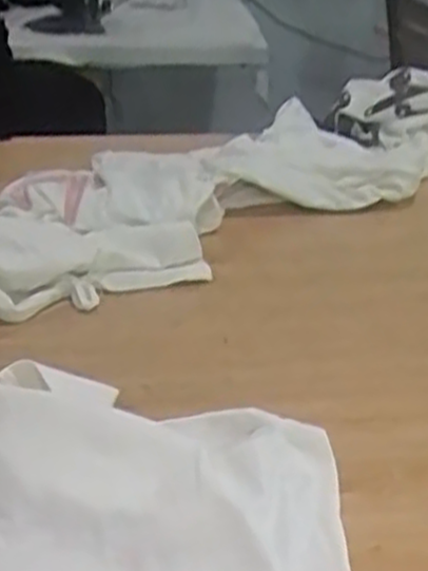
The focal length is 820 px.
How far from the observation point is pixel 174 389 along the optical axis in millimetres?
699

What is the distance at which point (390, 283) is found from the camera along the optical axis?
0.854m

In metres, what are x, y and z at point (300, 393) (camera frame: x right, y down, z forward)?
(0.075, 0.092, 0.700)

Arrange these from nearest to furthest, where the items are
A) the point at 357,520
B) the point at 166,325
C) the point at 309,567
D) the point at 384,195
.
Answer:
the point at 309,567
the point at 357,520
the point at 166,325
the point at 384,195

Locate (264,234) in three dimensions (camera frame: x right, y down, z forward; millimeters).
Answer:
(58, -57, 960)

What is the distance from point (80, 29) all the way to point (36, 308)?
1.082 meters

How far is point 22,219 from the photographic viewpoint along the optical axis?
0.909m

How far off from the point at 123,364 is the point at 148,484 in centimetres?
20.8

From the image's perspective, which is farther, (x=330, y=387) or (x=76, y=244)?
(x=76, y=244)

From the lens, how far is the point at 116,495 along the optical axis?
1.792 feet

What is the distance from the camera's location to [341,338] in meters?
0.770

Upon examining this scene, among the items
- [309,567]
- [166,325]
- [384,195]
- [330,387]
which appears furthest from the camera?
[384,195]

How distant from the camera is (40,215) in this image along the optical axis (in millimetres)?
916

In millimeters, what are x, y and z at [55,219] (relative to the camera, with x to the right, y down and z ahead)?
(-174, -71, 920)

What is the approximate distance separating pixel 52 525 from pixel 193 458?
0.106 m

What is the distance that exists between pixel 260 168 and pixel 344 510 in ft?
1.819

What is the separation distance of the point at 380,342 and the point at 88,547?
35.7 centimetres

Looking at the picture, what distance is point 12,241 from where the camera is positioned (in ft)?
2.825

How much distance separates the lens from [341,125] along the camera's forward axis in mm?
1176

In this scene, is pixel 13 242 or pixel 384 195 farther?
pixel 384 195

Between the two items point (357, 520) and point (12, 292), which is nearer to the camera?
point (357, 520)

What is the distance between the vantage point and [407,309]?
80.9 centimetres

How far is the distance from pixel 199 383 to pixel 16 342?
19.3cm
